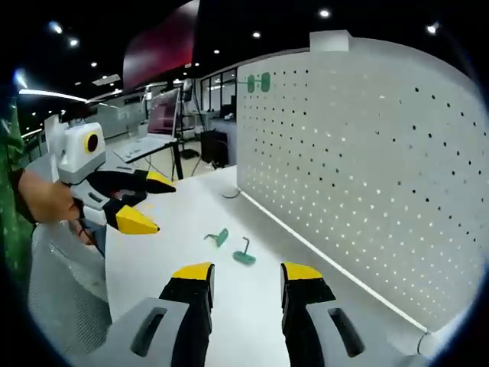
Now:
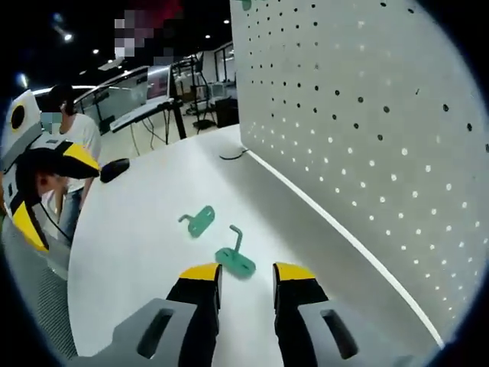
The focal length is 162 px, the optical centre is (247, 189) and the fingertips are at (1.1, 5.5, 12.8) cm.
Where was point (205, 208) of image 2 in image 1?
[223, 229]
